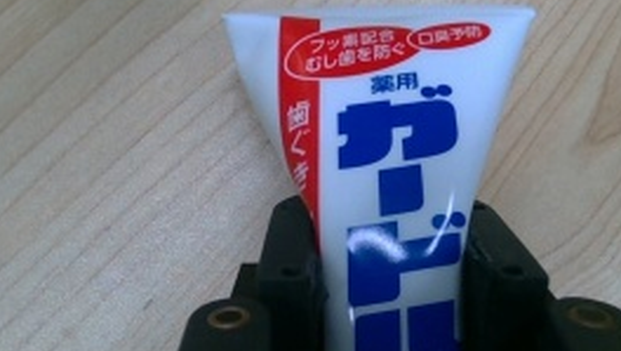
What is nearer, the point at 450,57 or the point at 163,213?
the point at 450,57

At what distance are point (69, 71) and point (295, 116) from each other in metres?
0.064

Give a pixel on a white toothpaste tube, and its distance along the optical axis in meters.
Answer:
[391,161], 0.081 meters

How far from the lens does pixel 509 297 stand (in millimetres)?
73

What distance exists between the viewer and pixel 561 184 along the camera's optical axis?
4.81 inches

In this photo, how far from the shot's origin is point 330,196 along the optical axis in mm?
82

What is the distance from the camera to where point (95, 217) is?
0.379ft

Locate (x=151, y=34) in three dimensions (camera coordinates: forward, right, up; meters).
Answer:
(0.122, -0.037, 0.033)

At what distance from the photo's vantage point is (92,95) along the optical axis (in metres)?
0.119

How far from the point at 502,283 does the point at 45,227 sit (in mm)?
97

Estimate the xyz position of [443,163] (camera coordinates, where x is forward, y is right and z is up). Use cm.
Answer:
(8.1, 2.1, 0.2)

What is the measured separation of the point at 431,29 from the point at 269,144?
0.163 feet

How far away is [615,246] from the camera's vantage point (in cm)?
12.1

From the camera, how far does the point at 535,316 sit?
0.240ft

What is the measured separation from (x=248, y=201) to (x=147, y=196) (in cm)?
2.3

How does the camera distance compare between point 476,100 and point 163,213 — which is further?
point 163,213

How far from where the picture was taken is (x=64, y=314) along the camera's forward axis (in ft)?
0.368
